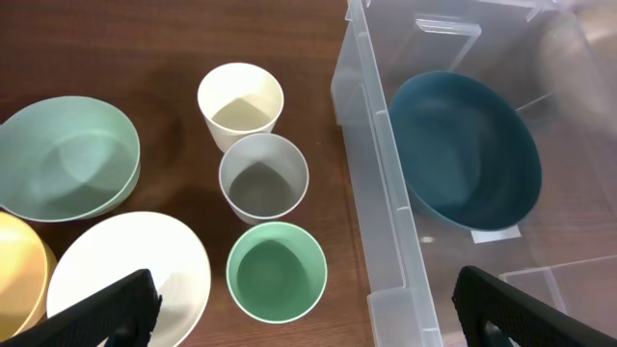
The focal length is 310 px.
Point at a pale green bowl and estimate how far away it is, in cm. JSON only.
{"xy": [66, 159], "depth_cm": 31.2}
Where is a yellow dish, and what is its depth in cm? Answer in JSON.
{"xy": [17, 280], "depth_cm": 26.9}
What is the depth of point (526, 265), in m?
0.39
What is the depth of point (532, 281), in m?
0.38
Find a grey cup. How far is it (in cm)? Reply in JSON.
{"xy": [264, 177], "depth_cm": 34.6}
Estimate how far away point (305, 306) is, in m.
0.25
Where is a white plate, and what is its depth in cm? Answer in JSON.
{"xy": [133, 243], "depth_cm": 28.6}
